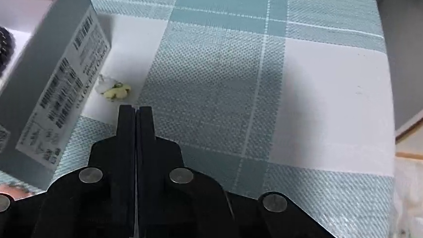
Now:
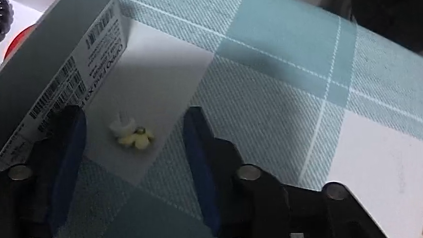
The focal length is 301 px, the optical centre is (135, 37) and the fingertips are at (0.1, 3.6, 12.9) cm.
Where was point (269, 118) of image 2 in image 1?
[219, 57]
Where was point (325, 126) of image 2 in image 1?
[269, 53]
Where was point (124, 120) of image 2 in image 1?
[106, 80]
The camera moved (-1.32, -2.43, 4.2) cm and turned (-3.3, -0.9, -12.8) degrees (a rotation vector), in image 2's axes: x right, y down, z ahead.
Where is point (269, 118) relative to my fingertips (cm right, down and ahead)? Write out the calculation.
Match in image 1: (219, 57)
Lens distortion: too large to triangulate
Depth by eye ~ 12.3 cm
Right of the camera ~ 6.0 cm
Down from the camera ~ 3.7 cm
Offset = (right, down, depth) - fingertips = (6.0, 3.7, 12.3) - (0.1, 3.6, 12.9) = (5.9, 0.1, -0.6) cm
Is that point where the fingertips would close? no
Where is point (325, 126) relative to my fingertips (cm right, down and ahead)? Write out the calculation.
Match in image 1: (269, 53)
Lens distortion: too large to triangulate
Depth by eye ~ 11.5 cm
Right of the camera ~ 8.8 cm
Down from the camera ~ 4.1 cm
Offset = (right, down, depth) - fingertips = (8.8, 4.1, 11.5) - (0.1, 3.6, 12.9) = (8.7, 0.5, -1.4) cm
Is that point where the fingertips would close? no
